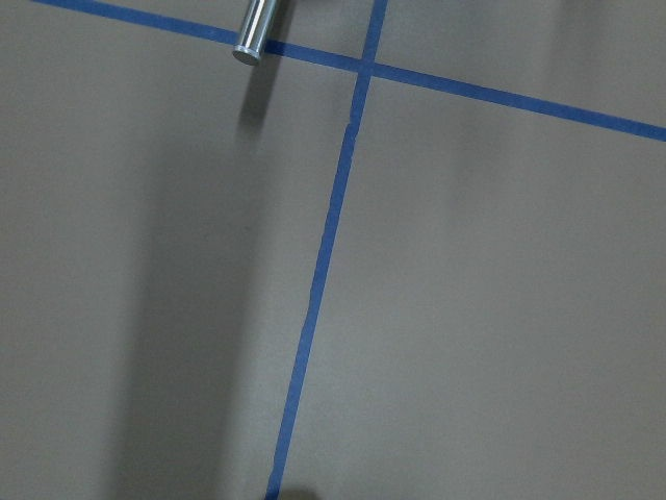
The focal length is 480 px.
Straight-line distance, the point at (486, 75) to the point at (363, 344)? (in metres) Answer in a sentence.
The vector from the point at (486, 75) to the point at (363, 344) has a length of 0.227 m.
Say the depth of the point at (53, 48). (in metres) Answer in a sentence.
The point at (53, 48) sits 0.362 m from the camera.
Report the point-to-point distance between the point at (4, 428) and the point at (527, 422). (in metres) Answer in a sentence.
A straight line from the point at (4, 428) to the point at (527, 422) would be 0.413 m long.
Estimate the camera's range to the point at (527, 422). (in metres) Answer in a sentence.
Seen from the camera, the point at (527, 422) lies at a depth of 0.381 m.
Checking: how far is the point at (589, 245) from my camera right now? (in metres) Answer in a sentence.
The distance between the lens and the point at (589, 245) is 0.373 m.
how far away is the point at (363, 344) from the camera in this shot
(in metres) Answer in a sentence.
In this image, the depth of the point at (363, 344) is roughly 0.376 m.
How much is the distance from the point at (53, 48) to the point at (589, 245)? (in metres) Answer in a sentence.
Going straight from the point at (53, 48) to the point at (589, 245) covers 0.436 m.
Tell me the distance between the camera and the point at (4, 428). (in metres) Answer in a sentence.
Seen from the camera, the point at (4, 428) lies at a depth of 0.377 m.
